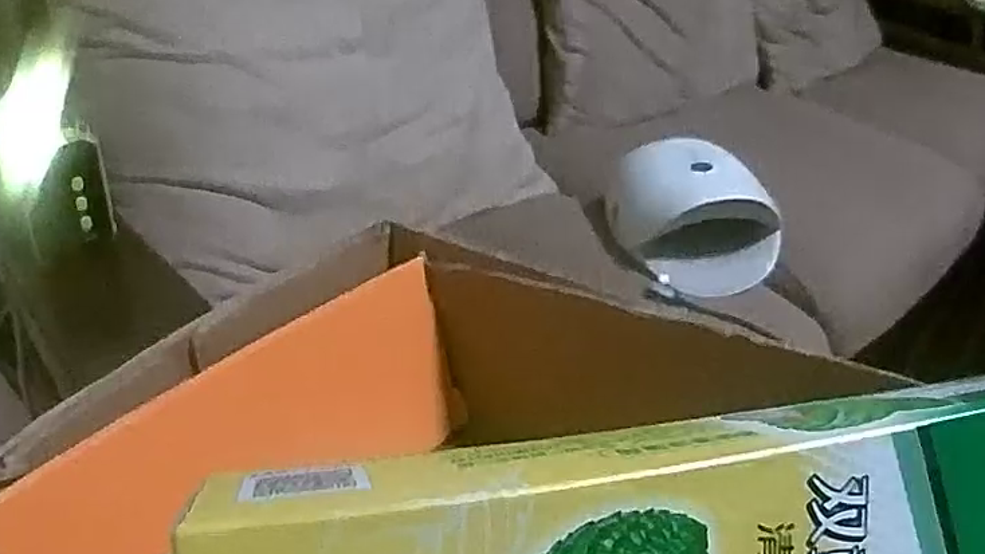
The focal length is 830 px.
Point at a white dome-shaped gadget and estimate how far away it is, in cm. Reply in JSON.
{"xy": [690, 211], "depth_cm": 76.4}
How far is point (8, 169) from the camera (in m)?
0.461
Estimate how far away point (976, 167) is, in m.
1.256
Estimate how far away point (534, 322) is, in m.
0.354
